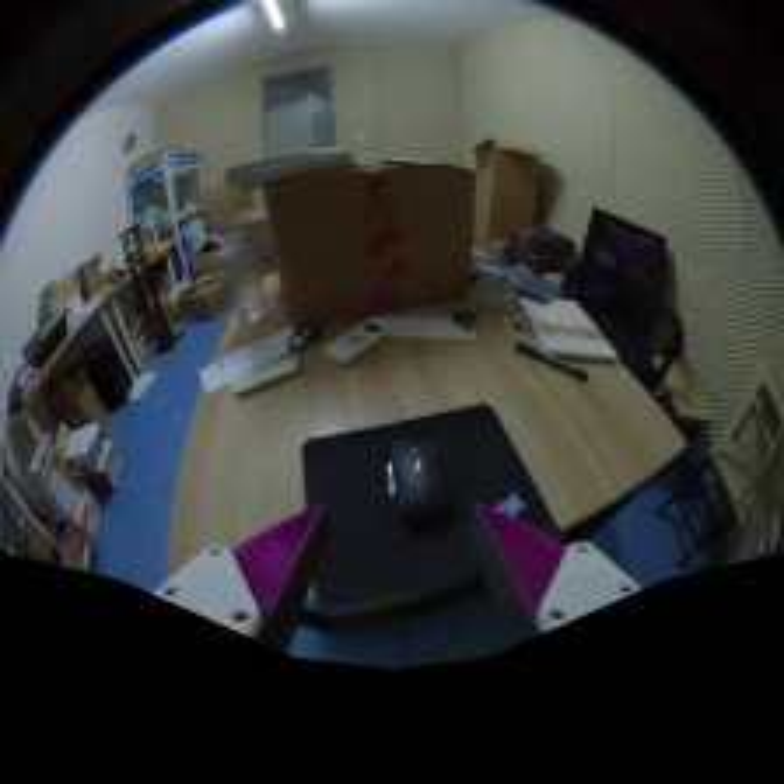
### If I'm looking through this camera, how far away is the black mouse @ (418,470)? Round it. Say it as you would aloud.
Thirty centimetres.

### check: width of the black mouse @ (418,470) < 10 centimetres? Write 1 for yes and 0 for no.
1

